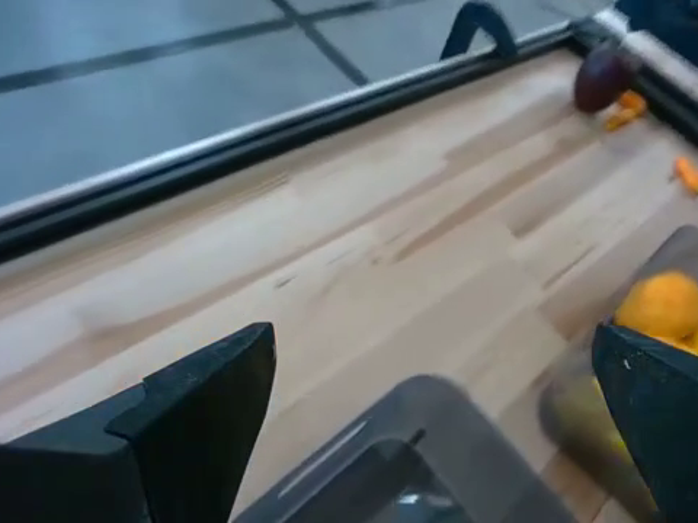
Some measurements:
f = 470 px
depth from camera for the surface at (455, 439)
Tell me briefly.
The z-distance from the camera to the surface at (455, 439) is 261 millimetres.

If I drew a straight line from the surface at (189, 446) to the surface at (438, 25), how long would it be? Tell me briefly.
The surface at (438, 25) lies at a distance from the surface at (189, 446) of about 2618 millimetres.

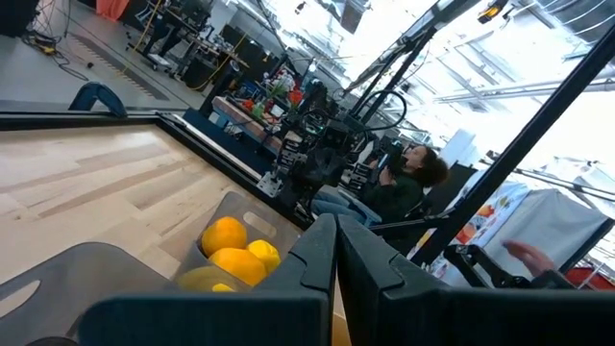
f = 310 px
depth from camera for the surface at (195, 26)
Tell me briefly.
The z-distance from the camera to the surface at (195, 26) is 4991 millimetres.

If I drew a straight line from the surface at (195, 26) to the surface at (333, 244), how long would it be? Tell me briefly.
The surface at (333, 244) lies at a distance from the surface at (195, 26) of about 5780 millimetres.

